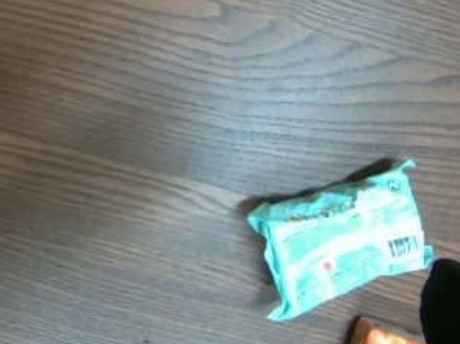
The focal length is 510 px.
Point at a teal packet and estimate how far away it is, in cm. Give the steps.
Pixel: (345, 232)
Endpoints: (326, 188), (355, 287)
Size in pixels = sqrt((355 - 326)**2 + (287 - 188)**2) = 103 px
Actual size ~ 6.9 cm
Depth = focal length * actual size / size in pixels = 510 * 6.9 / 103 = 34.2 cm
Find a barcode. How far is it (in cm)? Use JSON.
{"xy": [404, 246], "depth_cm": 34.3}
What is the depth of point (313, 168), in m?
0.359
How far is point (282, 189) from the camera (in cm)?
35.8
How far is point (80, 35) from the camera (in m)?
0.347
